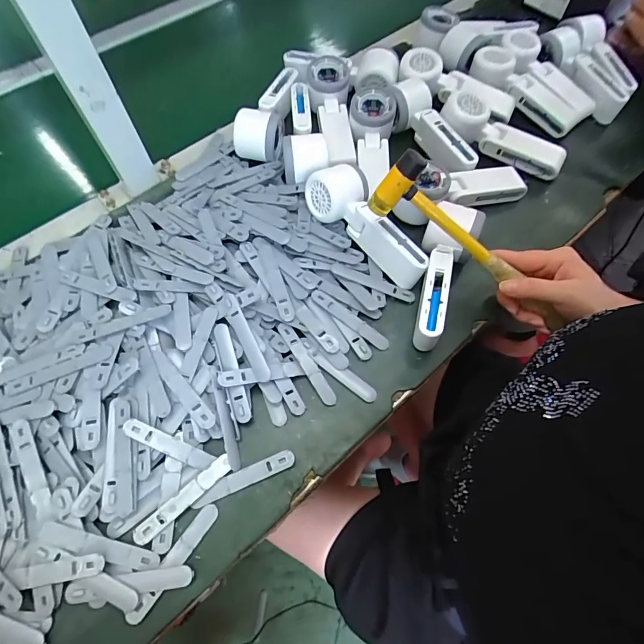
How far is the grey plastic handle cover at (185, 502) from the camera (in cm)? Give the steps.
Opposite edges: (134, 543), (228, 459)
Physical size ≈ 10.7 cm
Apparent size = sqrt((228 - 134)^2 + (543 - 459)^2) = 126 px
Focal length ≈ 400 px
Distance = focal length * physical size / apparent size = 400 * 10.7 / 126 = 34.0 cm
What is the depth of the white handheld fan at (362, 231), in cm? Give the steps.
Opposite edges: (315, 171), (411, 288)
Physical size ≈ 16.7 cm
Apparent size = sqrt((411 - 315)^2 + (288 - 171)^2) = 151 px
Distance = focal length * physical size / apparent size = 400 * 16.7 / 151 = 44.2 cm
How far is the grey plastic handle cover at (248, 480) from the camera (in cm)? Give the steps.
Opposite edges: (192, 505), (294, 459)
Physical size ≈ 9.9 cm
Apparent size = sqrt((294 - 192)^2 + (505 - 459)^2) = 112 px
Distance = focal length * physical size / apparent size = 400 * 9.9 / 112 = 35.4 cm
